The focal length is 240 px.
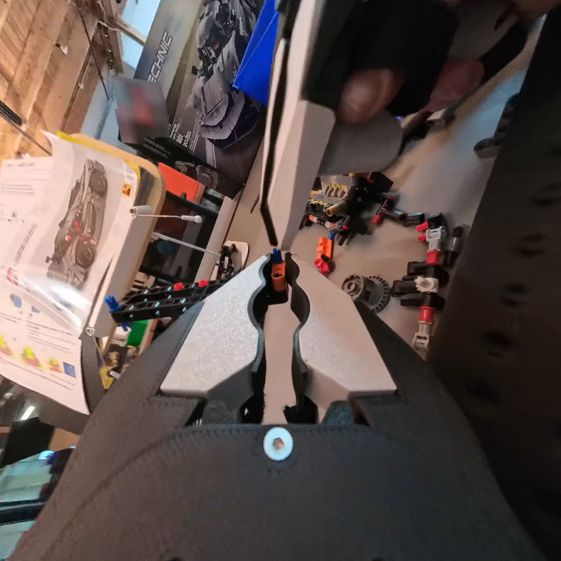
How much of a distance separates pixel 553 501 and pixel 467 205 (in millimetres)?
134

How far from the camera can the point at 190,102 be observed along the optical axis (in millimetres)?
481

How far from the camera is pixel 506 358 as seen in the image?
9.1cm

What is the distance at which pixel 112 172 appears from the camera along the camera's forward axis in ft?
1.123

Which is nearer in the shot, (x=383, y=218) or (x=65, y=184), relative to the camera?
(x=383, y=218)

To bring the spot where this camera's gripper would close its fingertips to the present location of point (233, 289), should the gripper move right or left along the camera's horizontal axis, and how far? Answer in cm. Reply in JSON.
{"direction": "left", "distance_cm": 2.0}

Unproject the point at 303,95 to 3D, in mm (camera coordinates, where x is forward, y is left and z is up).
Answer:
(85, -8, 67)

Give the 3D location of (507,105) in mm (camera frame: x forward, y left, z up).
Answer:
(130, -125, 97)

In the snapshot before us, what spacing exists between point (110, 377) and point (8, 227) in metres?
1.603

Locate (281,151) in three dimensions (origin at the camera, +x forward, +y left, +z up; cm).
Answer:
(10.2, 0.0, 5.6)

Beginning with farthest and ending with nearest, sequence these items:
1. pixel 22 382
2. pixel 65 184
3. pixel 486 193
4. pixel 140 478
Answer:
pixel 22 382 → pixel 65 184 → pixel 486 193 → pixel 140 478

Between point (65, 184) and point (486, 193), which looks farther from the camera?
point (65, 184)

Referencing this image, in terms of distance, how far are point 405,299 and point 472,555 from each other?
0.433 ft

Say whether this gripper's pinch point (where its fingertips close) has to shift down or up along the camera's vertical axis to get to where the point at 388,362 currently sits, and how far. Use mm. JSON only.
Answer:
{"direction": "down", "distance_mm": 40}

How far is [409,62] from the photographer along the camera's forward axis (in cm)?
8.5

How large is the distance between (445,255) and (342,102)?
4.04 inches

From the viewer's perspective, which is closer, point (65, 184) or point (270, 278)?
point (270, 278)

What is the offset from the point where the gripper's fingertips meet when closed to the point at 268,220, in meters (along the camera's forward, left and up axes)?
(-0.019, 0.007, 0.018)

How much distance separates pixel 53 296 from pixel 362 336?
1.563 ft

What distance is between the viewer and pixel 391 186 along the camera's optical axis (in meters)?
0.192

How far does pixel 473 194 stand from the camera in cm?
13.9

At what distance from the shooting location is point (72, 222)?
0.368 meters

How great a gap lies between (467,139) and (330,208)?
94 millimetres

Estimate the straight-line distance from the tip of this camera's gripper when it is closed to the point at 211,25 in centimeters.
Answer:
60.8

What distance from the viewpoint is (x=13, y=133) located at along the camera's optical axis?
4.040 m

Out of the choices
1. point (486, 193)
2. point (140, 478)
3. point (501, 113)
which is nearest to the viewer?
point (140, 478)

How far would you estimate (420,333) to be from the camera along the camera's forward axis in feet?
0.414
